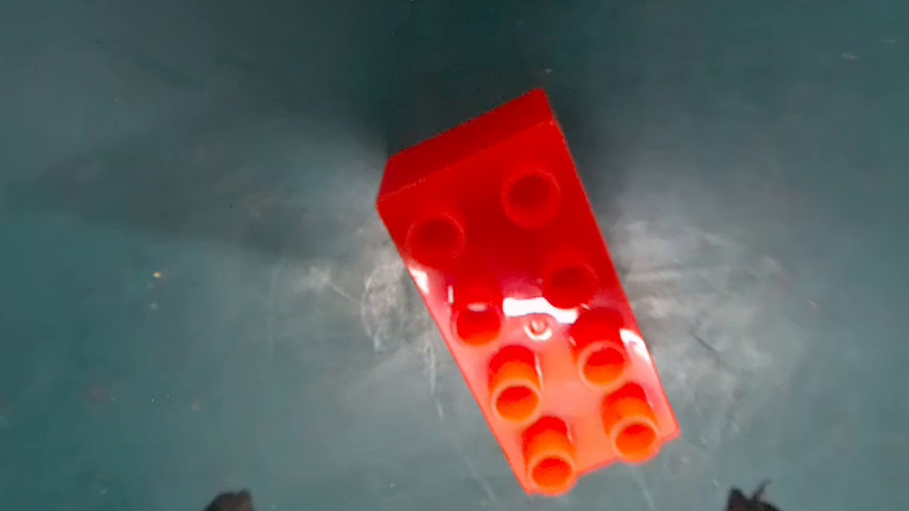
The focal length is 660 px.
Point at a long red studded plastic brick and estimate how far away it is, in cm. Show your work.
Position in the image: (481, 202)
Opposite edges: (444, 338), (612, 266)
Span in the image = √((612 - 444)² + (338 - 266)²) = 183 px
Actual span ≈ 2.9 cm
Distance from the camera = focal length · actual span / span in the image = 660 · 2.9 / 183 = 10.5 cm
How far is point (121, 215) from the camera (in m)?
0.121
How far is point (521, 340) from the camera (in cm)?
11.0
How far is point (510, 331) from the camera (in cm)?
10.9
